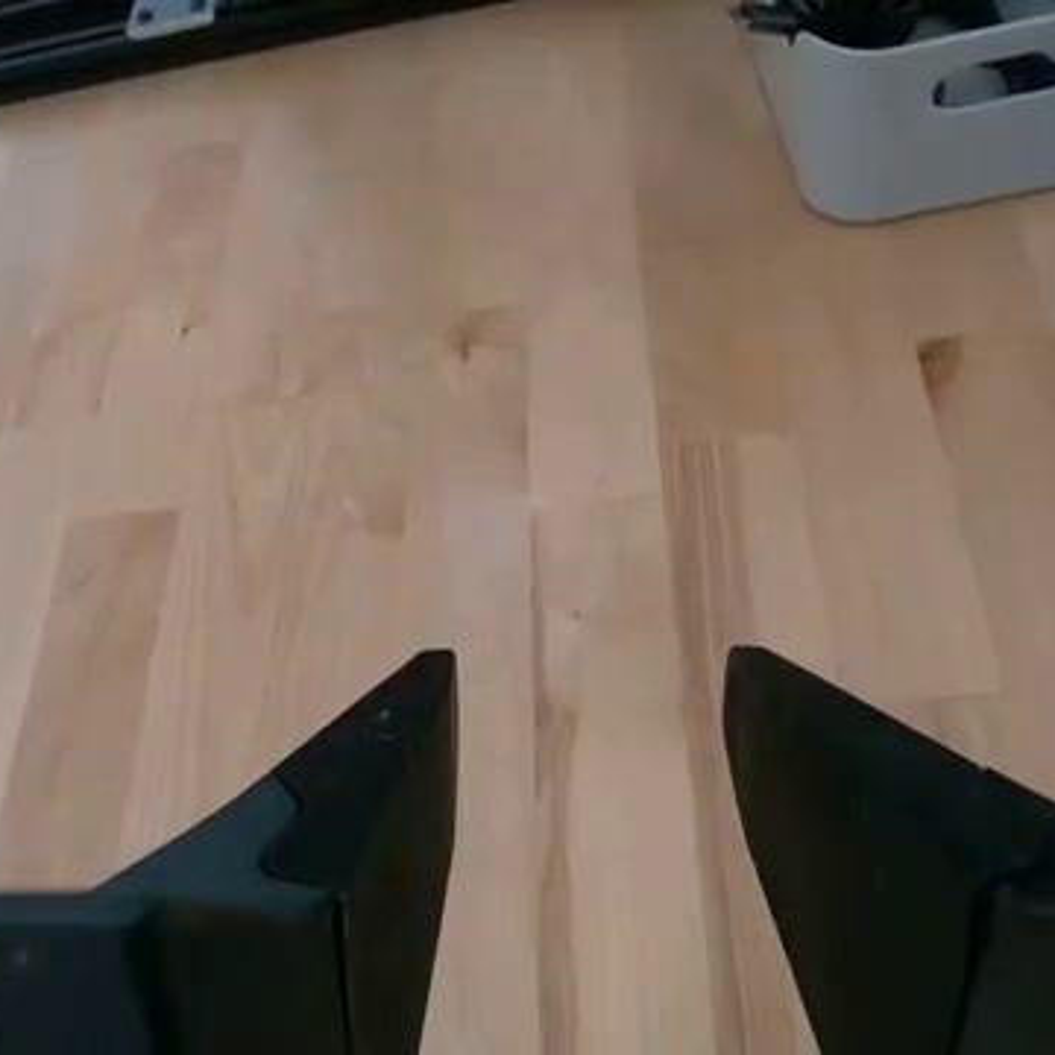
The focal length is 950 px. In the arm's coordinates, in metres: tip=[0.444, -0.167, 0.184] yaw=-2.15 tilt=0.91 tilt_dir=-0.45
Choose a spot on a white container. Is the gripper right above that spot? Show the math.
White container: pixel (895, 156)
Going straight down, the gripper lands at: (653, 948)
Gap right in the image ≈ 0.107 m
Gap up in the image ≈ 0.251 m
Image right, in the arm's axes = (cos(yaw), sin(yaw)) = (cos(-2.15), sin(-2.15)) = (-0.547, -0.837)
Image up, in the arm's axes = (-sin(yaw), cos(yaw)) = (0.837, -0.547)
Move = gap right × image right + gap up × image up = 0.107 × (-0.547, -0.837) + 0.251 × (0.837, -0.547) = (0.152, -0.227) m
New position = tip + move = (0.444, -0.167) + (0.152, -0.227) = (0.596, -0.394) m
Length of the move = √(0.152² + (-0.227)²) = 0.273 m
Lined up (within 0.02 m)? 0.273 ≥ 0.02, so no
